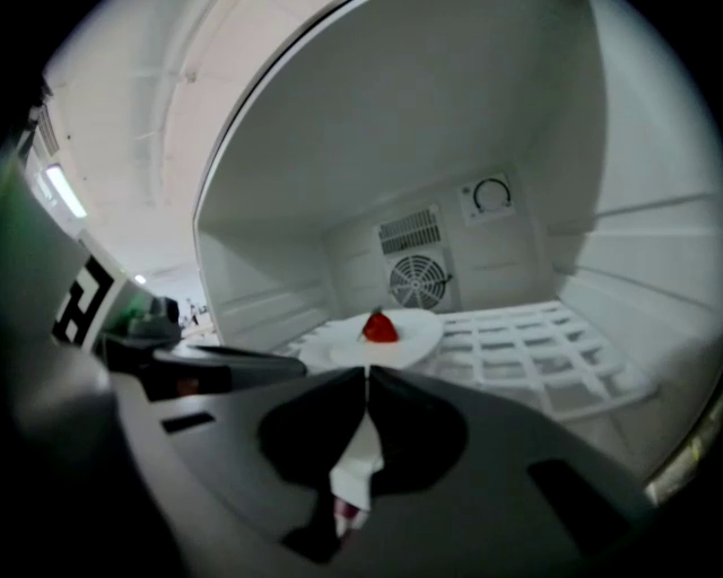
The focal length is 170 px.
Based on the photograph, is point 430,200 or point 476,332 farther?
point 430,200

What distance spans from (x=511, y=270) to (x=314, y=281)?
11.83 inches

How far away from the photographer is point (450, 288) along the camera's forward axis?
215mm

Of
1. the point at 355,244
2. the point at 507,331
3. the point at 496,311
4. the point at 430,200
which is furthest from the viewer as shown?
the point at 355,244

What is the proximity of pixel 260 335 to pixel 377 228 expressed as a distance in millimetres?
231

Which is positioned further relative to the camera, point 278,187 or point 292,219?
point 292,219

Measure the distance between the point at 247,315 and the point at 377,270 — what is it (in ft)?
0.657

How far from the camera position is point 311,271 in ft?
0.969

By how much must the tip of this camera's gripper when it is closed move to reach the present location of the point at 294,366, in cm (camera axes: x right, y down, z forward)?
(-4.7, 0.8, 0.9)

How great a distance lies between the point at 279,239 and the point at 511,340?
31.4cm

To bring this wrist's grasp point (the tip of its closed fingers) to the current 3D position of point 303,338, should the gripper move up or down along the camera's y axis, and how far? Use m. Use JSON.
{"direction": "down", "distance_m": 0.031}

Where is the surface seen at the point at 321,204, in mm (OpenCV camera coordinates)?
(-58, -105, 207)

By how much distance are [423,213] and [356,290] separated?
0.167 meters

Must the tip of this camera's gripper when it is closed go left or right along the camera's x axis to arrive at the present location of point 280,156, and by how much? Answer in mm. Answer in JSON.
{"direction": "left", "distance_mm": 59}

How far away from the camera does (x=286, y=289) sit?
25.1 centimetres

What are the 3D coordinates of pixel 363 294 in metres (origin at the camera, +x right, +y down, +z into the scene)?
(-0.004, 0.016, 0.296)

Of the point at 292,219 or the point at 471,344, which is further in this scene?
the point at 292,219

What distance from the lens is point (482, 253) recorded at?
0.615ft

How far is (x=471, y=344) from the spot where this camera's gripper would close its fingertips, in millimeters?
102

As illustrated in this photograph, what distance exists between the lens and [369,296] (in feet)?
0.947

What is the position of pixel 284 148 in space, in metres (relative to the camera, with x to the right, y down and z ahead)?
(-0.060, -0.101, 0.098)

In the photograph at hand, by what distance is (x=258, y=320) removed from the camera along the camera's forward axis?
0.207 m

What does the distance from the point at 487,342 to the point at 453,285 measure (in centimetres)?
10.2

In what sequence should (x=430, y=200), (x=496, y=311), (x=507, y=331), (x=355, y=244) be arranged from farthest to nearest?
(x=355, y=244) > (x=430, y=200) > (x=496, y=311) > (x=507, y=331)

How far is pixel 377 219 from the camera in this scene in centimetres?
25.1

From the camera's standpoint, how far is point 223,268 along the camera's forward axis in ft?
0.580

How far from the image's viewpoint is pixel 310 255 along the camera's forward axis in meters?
0.296
